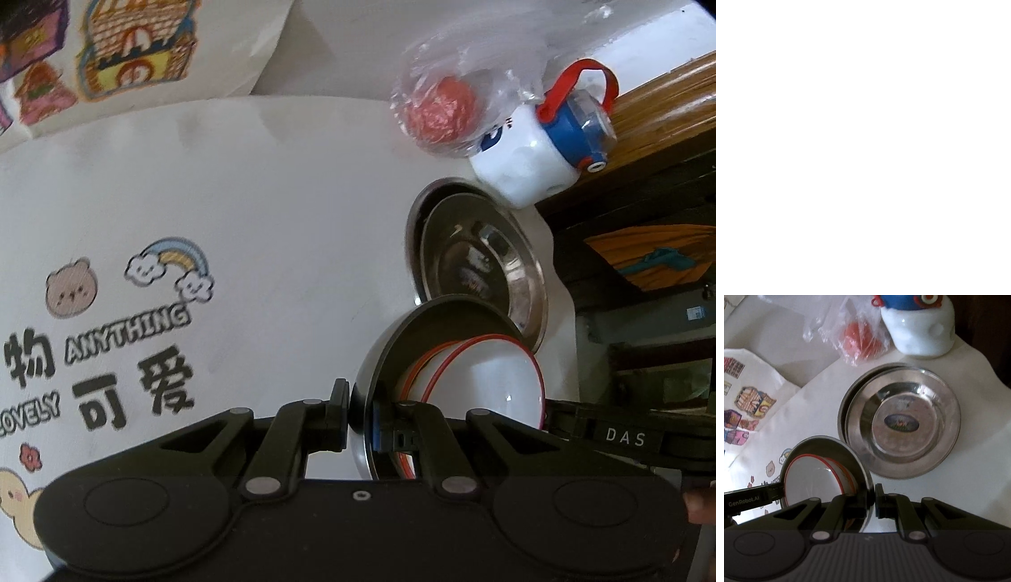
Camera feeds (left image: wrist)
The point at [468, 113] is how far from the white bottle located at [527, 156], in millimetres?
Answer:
71 millimetres
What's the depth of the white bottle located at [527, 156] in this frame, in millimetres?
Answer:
268 millimetres
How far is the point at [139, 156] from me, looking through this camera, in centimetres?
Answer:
17.3 centimetres
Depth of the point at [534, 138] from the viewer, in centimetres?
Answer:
25.2 centimetres
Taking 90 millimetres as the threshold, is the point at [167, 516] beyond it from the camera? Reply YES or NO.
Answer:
NO
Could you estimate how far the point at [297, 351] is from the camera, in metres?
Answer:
0.210 metres
